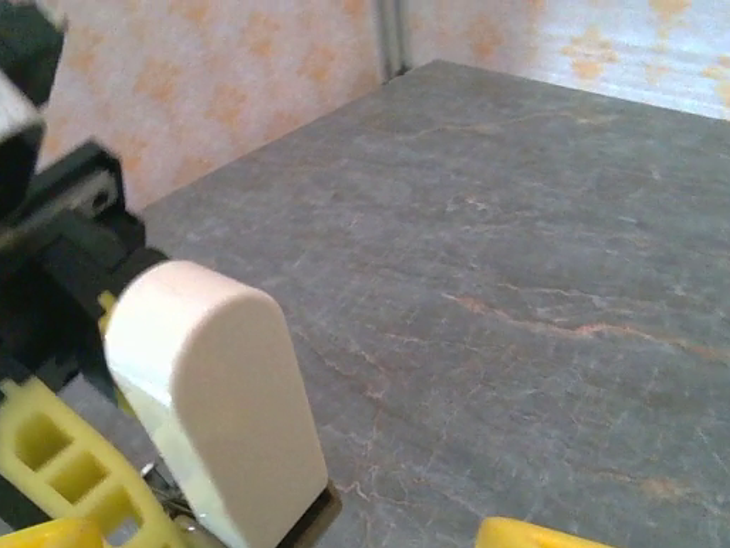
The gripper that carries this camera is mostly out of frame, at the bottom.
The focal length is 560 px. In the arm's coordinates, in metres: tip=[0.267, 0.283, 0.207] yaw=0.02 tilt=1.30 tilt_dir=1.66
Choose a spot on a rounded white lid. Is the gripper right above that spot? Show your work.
Rounded white lid: pixel (219, 412)
Spot straight below the gripper: below the image
Gap right in the image ≈ -0.003 m
Gap up in the image ≈ 0.005 m
Image right, in the arm's axes = (cos(yaw), sin(yaw)) = (cos(0.02), sin(0.02)) = (1.000, 0.020)
Image up, in the arm's axes = (-sin(yaw), cos(yaw)) = (-0.020, 1.000)
Move = gap right × image right + gap up × image up = -0.003 × (1.000, 0.020) + 0.005 × (-0.020, 1.000) = (-0.003, 0.005) m
Goal = tip + move = (0.267, 0.283) + (-0.003, 0.005) = (0.264, 0.288) m
Distance to move = √((-0.003)² + 0.005²) = 0.006 m
Lined up (within 0.02 m)? 0.006 < 0.02, so yes
